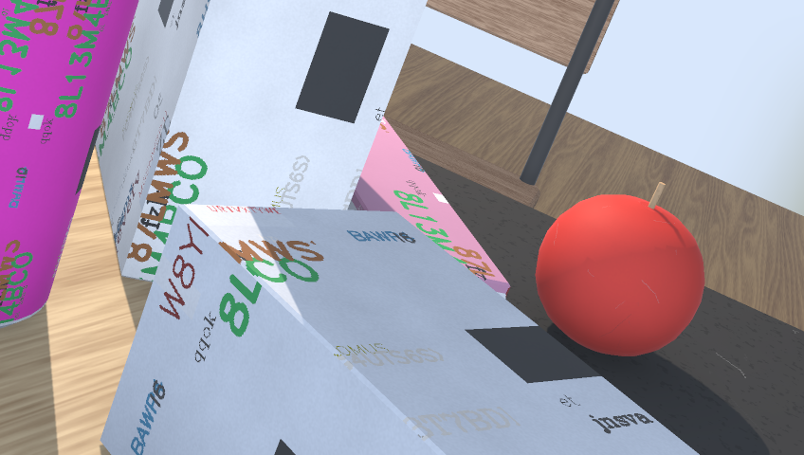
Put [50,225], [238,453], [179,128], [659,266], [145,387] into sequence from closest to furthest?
1. [238,453]
2. [145,387]
3. [50,225]
4. [179,128]
5. [659,266]

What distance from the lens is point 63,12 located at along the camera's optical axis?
0.327 meters

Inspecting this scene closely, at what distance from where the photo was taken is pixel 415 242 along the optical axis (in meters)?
0.347

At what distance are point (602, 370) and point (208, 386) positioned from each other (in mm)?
229

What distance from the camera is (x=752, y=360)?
567 mm

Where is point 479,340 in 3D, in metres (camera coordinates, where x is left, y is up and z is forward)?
(-0.018, -0.026, 0.305)

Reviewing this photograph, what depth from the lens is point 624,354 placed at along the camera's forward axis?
500 millimetres

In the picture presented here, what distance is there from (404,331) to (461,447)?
45 millimetres

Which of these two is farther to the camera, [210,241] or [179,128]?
[179,128]

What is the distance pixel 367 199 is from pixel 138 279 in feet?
0.293

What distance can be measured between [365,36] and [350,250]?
4.21 inches

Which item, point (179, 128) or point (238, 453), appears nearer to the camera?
point (238, 453)

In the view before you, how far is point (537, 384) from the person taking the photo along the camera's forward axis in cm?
29.5

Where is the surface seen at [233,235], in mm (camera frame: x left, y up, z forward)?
(39, -2, 309)

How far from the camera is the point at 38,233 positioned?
35.7cm

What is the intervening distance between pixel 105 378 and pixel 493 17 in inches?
73.26

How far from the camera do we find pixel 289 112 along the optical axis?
415 mm

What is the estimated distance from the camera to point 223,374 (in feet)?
0.988

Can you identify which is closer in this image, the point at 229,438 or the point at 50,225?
the point at 229,438

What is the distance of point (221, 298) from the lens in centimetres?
30.2

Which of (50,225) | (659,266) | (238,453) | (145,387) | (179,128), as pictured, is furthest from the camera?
(659,266)

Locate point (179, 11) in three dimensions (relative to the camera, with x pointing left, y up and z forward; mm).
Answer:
(71, 69, 428)

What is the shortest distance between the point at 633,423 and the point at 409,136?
6.355 ft
